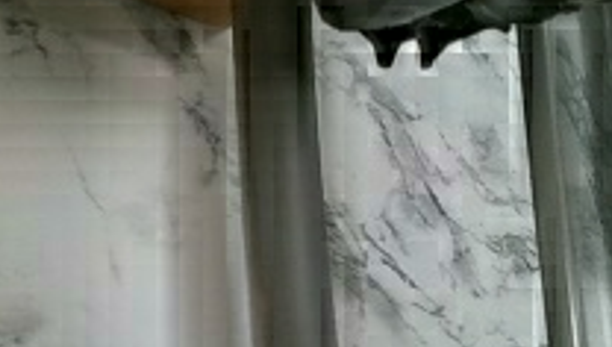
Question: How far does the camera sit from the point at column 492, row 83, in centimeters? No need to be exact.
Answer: 31 cm.

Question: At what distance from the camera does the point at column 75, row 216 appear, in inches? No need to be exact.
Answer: 8 in.

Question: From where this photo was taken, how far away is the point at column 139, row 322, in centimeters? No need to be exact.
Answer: 20 cm.

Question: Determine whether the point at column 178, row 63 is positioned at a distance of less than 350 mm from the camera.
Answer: Yes.

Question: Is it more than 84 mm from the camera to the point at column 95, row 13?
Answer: Yes.

